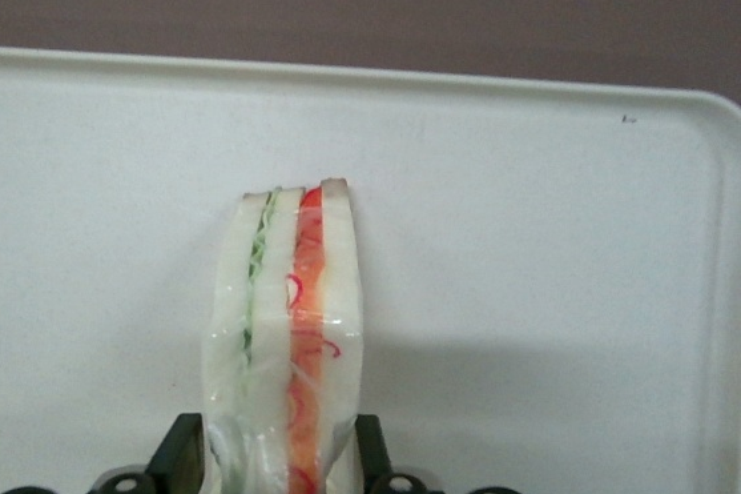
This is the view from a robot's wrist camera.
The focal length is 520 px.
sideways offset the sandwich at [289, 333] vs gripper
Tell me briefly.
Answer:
0.3 cm to the right, more or less.
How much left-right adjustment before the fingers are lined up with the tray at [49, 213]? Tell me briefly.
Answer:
Something like 10.4 cm to the left.
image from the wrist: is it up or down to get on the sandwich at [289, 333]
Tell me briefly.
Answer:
Up, as the camera sees it.
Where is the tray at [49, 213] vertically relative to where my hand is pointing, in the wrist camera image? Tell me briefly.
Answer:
Looks like 6.7 cm up.
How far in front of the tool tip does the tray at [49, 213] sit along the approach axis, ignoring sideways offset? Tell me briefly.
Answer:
Around 7.1 cm forward.
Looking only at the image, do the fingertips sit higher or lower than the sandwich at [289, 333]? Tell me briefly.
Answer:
In the image, the fingertips appear lower than the sandwich at [289, 333].
